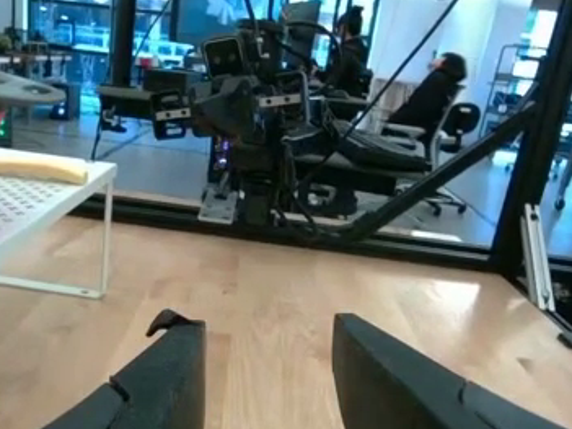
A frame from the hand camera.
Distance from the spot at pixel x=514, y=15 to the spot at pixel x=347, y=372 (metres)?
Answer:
4.65 m.
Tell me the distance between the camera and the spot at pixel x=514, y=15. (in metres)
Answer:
4.19 m.
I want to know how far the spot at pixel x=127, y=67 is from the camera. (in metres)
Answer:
1.28 m.
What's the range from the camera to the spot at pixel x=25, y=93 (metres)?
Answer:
0.23 m.
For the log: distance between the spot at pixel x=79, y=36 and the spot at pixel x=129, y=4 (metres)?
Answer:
4.11 m.
